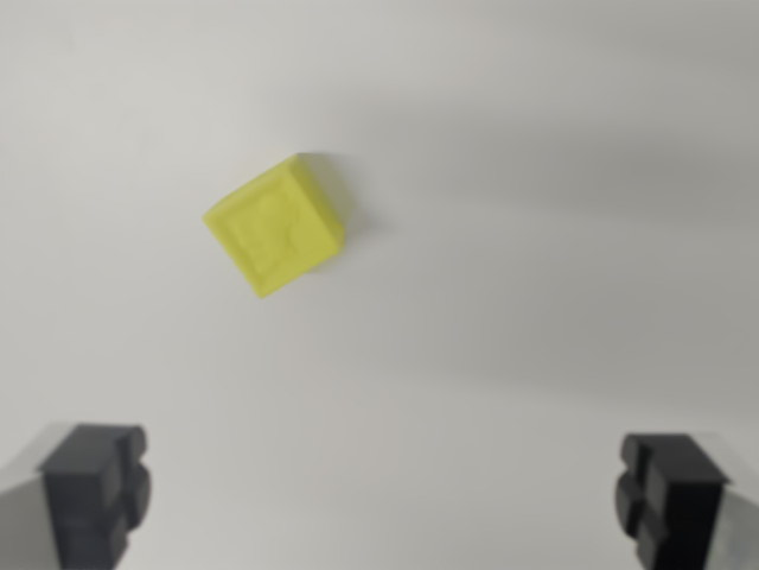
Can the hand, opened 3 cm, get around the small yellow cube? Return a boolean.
false
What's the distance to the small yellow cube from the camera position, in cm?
The depth of the small yellow cube is 32.0 cm.
